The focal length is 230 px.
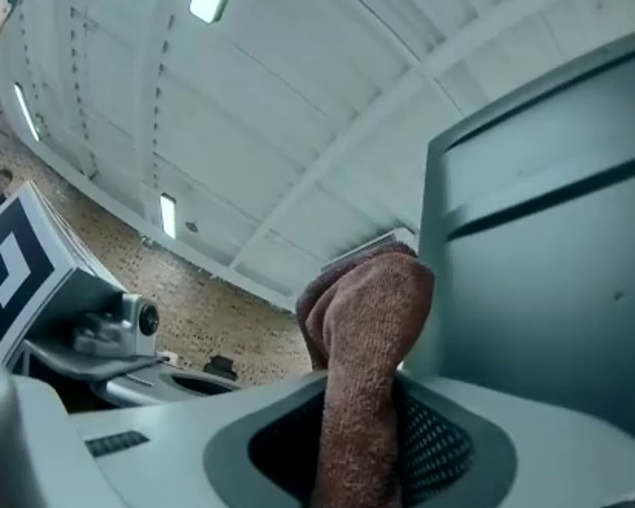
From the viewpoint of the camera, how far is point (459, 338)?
0.12 meters

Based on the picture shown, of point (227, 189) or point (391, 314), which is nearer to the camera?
point (391, 314)

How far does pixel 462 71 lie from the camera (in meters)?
0.94

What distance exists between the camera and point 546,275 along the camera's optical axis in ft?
0.28

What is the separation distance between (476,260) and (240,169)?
8.005 ft

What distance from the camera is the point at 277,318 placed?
13.826ft

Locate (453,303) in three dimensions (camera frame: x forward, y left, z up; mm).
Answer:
(133, -87, -33)

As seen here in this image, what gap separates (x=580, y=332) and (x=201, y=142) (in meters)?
2.65

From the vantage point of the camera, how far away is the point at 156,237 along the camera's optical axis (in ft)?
11.88

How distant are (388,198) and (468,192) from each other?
188.8cm

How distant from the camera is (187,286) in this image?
3662 millimetres

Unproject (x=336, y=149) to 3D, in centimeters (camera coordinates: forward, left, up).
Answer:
(160.8, -11.5, 76.3)

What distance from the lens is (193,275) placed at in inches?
148.74

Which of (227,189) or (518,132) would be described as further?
(227,189)

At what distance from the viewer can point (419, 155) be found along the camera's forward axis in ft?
4.89

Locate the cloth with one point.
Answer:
(362, 320)

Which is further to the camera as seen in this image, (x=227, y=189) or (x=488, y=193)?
(x=227, y=189)

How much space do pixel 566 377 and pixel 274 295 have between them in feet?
14.35
